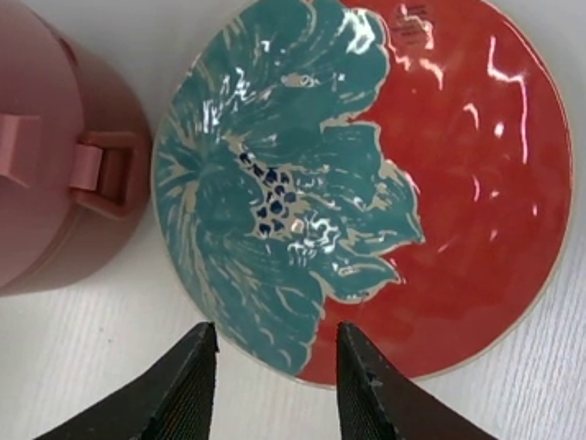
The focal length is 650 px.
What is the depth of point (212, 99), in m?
0.347
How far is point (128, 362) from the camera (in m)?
0.373
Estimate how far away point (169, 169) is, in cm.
34.6
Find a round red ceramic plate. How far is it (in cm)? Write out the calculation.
Pixel: (361, 163)
Endpoints: (155, 189), (569, 158)
Size in pixels = √((569 − 155)² + (189 − 158)²) = 415 px
True size ≈ 21.0 cm
Depth = focal length × true size ÷ size in pixels = 650 × 21.0 ÷ 415 = 32.9 cm
